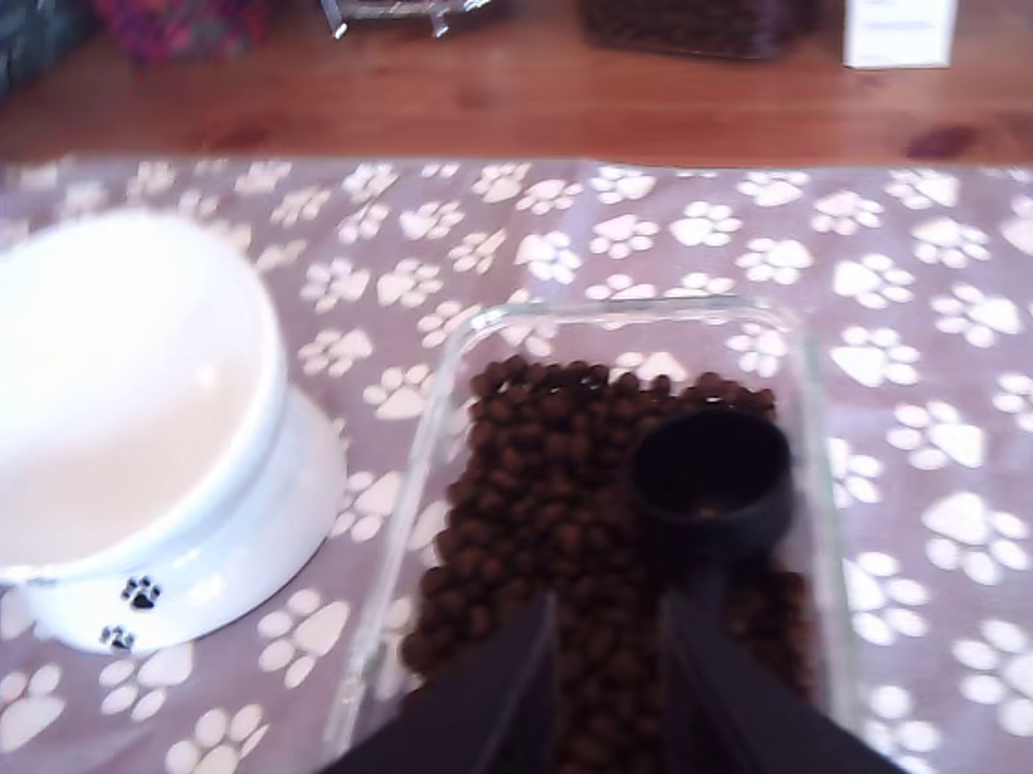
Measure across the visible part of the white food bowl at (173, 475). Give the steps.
Real size ≈ 14.3 cm
Edges: (170, 217), (170, 644)
Size in pixels = 644 - 217 = 427 px
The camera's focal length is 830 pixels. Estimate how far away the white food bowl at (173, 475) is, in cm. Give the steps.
Distance = focal length · real size / size in pixels = 830 · 14.3 / 427 = 27.8 cm
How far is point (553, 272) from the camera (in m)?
0.376
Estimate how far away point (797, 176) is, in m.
0.407
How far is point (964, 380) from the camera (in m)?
0.310
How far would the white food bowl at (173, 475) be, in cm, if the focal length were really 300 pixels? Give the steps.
Distance = focal length · real size / size in pixels = 300 · 14.3 / 427 = 10.0 cm
